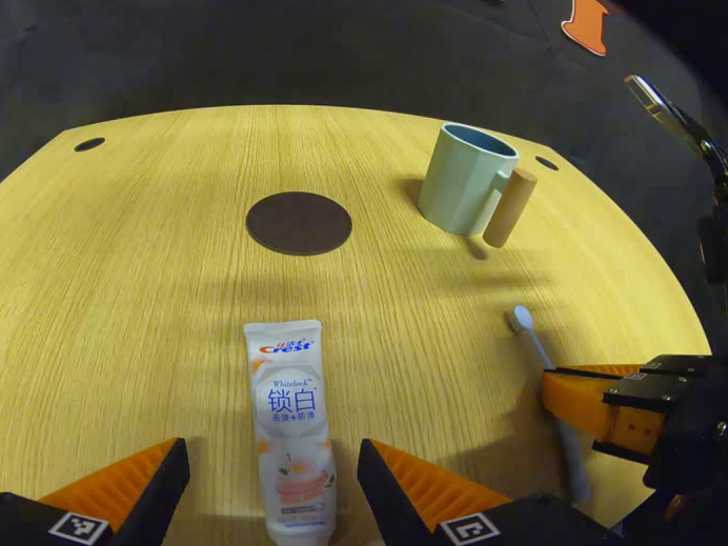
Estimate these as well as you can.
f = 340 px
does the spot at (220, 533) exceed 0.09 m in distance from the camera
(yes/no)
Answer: Yes.
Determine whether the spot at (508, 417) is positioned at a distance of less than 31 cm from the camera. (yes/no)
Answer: Yes.
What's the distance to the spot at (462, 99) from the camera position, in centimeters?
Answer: Maybe 59.1 cm.
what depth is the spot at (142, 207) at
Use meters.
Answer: 0.278 m or so.
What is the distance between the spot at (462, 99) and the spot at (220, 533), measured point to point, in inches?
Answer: They're about 31.0 in apart.
